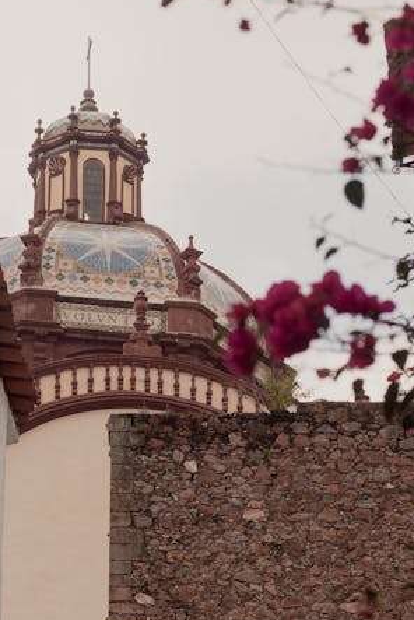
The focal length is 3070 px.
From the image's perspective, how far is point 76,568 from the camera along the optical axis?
4567 centimetres

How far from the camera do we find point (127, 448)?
2916cm

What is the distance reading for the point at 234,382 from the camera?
5055 cm

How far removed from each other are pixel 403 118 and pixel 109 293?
2253 inches

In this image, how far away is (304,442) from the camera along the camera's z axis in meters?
29.2

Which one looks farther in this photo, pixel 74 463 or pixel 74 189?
pixel 74 189

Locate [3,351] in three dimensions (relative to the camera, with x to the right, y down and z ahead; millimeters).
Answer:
(-1594, 329, 24006)

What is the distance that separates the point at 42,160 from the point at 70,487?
32.3m

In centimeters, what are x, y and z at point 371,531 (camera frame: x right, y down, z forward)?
(156, 209, 2899)

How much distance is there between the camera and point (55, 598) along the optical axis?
45504mm

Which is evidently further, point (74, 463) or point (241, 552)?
point (74, 463)

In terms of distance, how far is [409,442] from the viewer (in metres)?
29.3

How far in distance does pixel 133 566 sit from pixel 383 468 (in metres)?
2.58

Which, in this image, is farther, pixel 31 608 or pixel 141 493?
pixel 31 608

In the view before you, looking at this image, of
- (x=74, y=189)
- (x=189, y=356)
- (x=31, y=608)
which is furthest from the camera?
(x=74, y=189)

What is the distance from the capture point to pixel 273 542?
28.9 metres

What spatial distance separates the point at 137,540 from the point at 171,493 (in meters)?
0.57

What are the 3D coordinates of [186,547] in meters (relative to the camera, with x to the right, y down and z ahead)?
(-0.19, 2.24, 28.88)

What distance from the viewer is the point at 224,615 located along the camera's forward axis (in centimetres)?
2852

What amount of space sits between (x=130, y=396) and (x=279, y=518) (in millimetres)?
18762

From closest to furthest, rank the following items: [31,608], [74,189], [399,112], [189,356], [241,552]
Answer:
1. [399,112]
2. [241,552]
3. [31,608]
4. [189,356]
5. [74,189]

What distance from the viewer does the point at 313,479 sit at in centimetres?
2913

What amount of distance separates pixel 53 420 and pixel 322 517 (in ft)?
58.1
